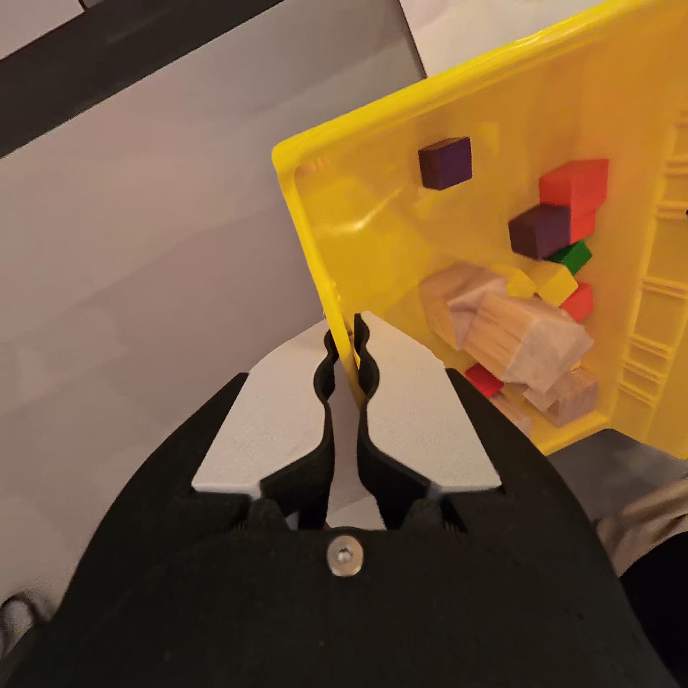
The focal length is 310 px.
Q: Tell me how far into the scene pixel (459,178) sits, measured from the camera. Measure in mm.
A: About 166 millimetres
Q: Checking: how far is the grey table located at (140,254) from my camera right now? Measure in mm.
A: About 249 millimetres
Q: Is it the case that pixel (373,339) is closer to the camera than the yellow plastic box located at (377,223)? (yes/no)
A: Yes
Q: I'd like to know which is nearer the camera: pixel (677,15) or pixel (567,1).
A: Pixel (677,15)
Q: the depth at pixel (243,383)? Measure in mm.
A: About 89 millimetres
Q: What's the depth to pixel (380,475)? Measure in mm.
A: About 70 millimetres
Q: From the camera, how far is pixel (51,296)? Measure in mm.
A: About 250 millimetres
